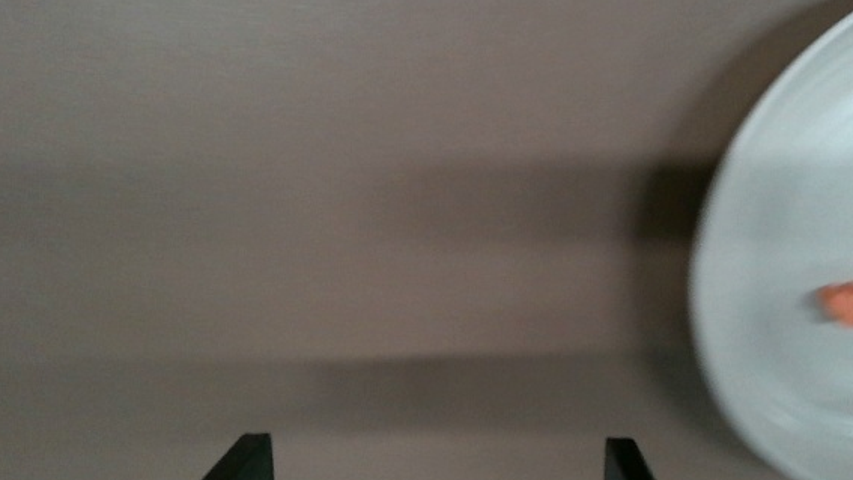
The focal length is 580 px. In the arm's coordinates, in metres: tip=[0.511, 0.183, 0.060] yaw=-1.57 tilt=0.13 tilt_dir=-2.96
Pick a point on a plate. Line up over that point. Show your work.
Plate: at (834, 188)
Spot straight below the gripper: (448, 352)
Offset right in the picture ≈ 0.142 m
Offset up in the picture ≈ 0.064 m
Picture right, in the arm's axes = (cos(yaw), sin(yaw)) = (cos(-1.57), sin(-1.57)) = (0.001, -1.000)
Picture up, in the arm's axes = (-sin(yaw), cos(yaw)) = (1.000, 0.001)
Move = offset right × picture right + offset up × picture up = 0.142 × (0.001, -1.000) + 0.064 × (1.000, 0.001) = (0.064, -0.142) m
Target = tip + move = (0.511, 0.183) + (0.064, -0.142) = (0.575, 0.041) m
Distance to move = √(0.064² + (-0.142)²) = 0.156 m
Lined up before the move (within 0.02 m)? 0.156 ≥ 0.02, so no
